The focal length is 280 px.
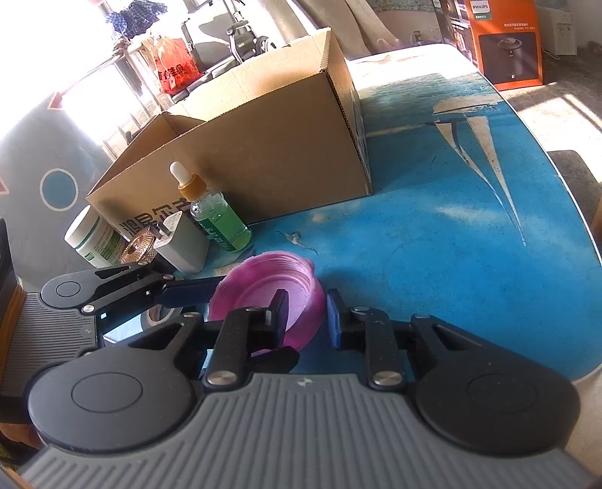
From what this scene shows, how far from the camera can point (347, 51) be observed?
1.19 meters

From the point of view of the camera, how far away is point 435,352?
2.58 inches

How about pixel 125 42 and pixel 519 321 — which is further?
pixel 125 42

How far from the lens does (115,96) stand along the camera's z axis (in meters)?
1.43

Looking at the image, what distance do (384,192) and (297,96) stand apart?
11.7 cm

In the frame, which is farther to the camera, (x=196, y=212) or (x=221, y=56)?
(x=221, y=56)

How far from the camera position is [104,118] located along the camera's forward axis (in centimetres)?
135.4

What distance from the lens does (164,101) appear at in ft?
5.92

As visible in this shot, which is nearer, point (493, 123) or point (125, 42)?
point (493, 123)

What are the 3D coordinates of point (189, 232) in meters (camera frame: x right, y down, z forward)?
(-0.120, 0.000, 0.277)

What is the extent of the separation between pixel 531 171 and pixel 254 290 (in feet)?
0.82

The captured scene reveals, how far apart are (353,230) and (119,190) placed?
0.26 meters

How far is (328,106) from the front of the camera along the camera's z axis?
0.19 metres

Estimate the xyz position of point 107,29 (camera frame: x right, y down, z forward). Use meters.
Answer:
(-1.152, -1.175, 1.008)

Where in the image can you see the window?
(75,56)

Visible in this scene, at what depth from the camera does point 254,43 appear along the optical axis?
144.1 centimetres

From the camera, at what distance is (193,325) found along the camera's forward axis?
8.0cm

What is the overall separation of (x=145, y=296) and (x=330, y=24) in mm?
1392
